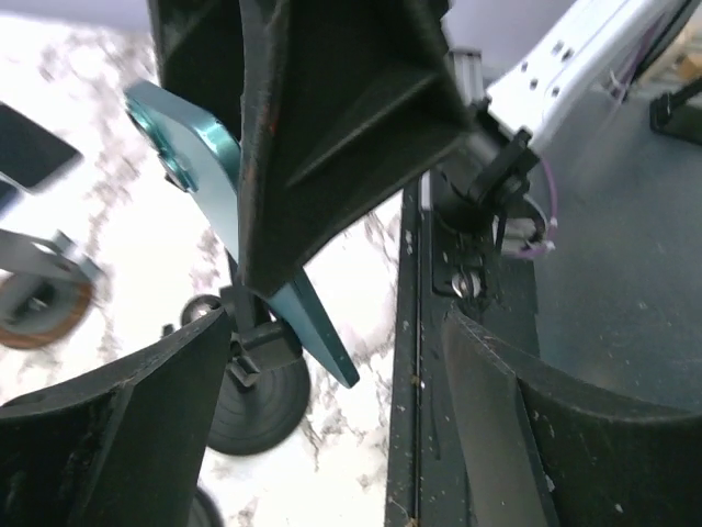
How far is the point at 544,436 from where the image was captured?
7.3 cm

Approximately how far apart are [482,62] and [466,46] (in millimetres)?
32

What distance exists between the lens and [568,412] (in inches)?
2.58

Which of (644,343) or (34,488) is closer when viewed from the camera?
(34,488)

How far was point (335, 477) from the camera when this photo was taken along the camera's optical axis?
14.28 inches

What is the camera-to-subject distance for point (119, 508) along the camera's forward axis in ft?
0.26

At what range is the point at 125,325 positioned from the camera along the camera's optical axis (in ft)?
1.33

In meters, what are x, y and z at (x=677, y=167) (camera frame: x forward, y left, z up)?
(0.568, -0.433, 0.135)

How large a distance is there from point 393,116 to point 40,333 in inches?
16.22

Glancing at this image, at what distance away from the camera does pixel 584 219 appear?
1.688 ft

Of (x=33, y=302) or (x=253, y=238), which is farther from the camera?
(x=33, y=302)

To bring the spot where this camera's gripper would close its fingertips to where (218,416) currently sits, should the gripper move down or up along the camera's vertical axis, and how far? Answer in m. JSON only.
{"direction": "down", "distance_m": 0.106}

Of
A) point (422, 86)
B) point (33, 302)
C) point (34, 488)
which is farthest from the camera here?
point (33, 302)

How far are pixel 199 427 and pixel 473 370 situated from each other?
78mm

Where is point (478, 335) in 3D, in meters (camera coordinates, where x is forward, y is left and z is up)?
(0.116, -0.034, -0.018)

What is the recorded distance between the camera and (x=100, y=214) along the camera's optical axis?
46.0 centimetres

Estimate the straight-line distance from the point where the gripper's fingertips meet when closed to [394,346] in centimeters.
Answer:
28.3

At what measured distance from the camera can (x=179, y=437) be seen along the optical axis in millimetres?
108

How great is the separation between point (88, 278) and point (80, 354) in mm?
70

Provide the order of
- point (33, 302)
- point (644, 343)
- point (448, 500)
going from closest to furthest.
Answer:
point (448, 500), point (33, 302), point (644, 343)

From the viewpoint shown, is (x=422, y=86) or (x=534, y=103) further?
(x=534, y=103)

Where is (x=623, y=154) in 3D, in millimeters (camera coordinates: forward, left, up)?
(572, -363, 154)

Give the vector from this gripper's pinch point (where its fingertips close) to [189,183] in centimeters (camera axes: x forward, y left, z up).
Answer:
(0.4, 5.2, 4.9)

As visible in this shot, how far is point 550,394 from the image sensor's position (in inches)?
3.02

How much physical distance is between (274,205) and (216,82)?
0.08 meters

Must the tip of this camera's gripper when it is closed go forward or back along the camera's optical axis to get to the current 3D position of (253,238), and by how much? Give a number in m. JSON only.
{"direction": "back", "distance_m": 0.033}

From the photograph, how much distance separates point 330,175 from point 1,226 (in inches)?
19.10
